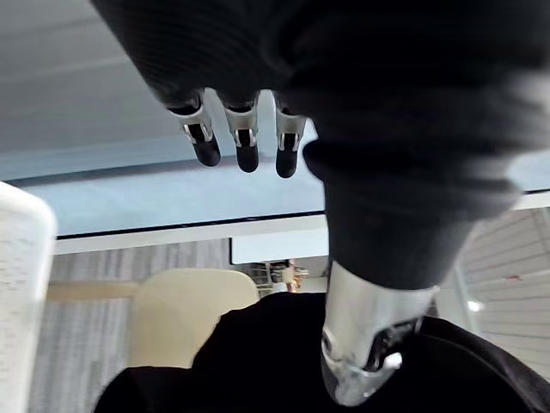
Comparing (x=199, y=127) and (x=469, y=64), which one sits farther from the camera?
(x=199, y=127)

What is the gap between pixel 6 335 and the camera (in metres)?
0.231

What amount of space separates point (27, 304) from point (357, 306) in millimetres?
313

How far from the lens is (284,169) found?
0.205 m

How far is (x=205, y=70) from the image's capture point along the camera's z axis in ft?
0.187

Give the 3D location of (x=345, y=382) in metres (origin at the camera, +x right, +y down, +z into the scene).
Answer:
(0.026, 0.068, 0.105)

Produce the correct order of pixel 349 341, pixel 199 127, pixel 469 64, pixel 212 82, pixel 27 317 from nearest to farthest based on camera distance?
1. pixel 469 64
2. pixel 212 82
3. pixel 349 341
4. pixel 199 127
5. pixel 27 317

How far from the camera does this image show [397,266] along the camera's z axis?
63 mm

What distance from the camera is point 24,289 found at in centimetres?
24.3

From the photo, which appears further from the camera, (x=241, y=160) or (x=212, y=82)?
(x=241, y=160)

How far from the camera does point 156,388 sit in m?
0.094

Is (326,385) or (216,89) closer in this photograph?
(216,89)

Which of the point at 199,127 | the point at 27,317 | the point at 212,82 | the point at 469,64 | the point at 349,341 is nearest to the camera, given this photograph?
the point at 469,64

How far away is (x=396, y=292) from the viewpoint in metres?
0.067

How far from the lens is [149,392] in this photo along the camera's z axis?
0.093m

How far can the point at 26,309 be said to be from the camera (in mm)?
240

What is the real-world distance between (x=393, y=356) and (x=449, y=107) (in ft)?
0.295

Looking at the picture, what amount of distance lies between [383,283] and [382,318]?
1.7 centimetres

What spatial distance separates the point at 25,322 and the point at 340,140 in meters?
0.330

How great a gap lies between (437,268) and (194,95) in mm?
78

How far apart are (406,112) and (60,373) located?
3.947 ft

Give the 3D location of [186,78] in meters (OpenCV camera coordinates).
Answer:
(-0.022, -0.032, 0.061)

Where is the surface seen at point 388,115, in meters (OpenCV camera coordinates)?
(0.018, -0.017, 0.045)
